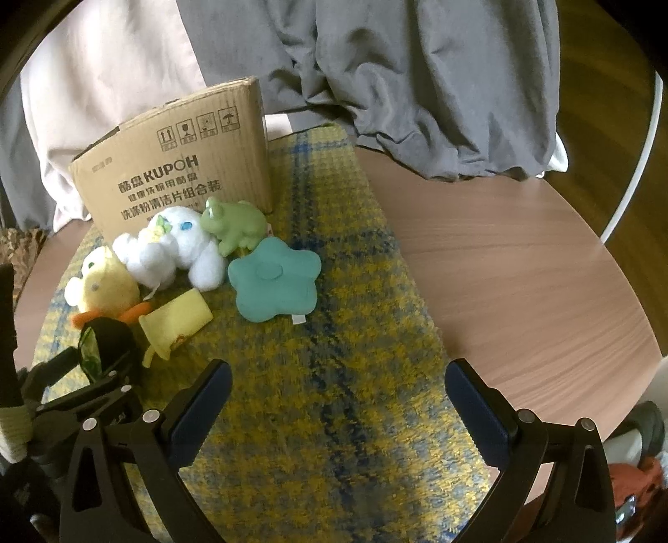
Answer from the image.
- How wide does the hand have to open to take the teal star located at [272, 281], in inches? A rough figure will do.
= 3
